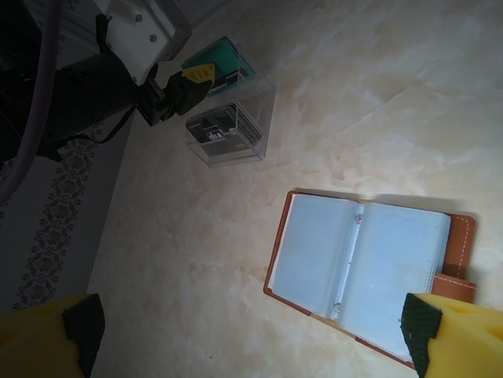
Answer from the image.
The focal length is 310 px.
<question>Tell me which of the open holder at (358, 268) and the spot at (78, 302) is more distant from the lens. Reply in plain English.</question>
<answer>Looks like the open holder at (358, 268).</answer>
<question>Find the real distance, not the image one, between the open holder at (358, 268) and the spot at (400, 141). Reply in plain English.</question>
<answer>approx 107 millimeters</answer>
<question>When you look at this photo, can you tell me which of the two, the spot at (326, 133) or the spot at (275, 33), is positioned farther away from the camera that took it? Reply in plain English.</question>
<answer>The spot at (275, 33) is further away.</answer>
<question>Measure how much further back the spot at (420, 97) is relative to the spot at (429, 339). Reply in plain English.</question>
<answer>165 millimeters more distance.</answer>
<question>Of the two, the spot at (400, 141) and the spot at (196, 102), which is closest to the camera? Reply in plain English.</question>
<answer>The spot at (400, 141).</answer>
